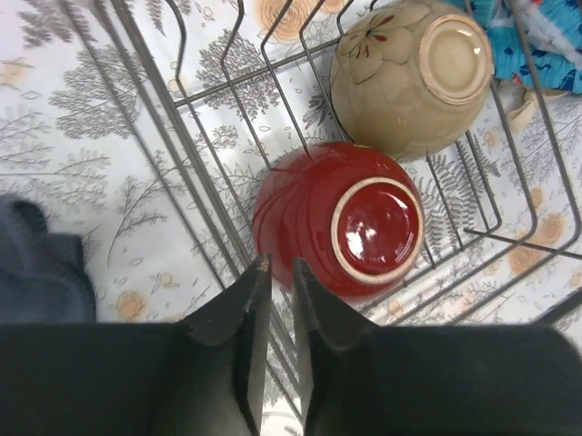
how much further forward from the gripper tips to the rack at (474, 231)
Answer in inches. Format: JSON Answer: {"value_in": 4.8}
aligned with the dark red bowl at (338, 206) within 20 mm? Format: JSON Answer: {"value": false}
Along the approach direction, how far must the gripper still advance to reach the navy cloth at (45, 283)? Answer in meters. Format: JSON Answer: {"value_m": 0.026}
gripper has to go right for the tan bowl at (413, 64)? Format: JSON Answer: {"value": true}
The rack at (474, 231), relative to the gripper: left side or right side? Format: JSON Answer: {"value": "right"}
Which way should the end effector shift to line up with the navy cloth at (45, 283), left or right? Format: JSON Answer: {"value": "left"}
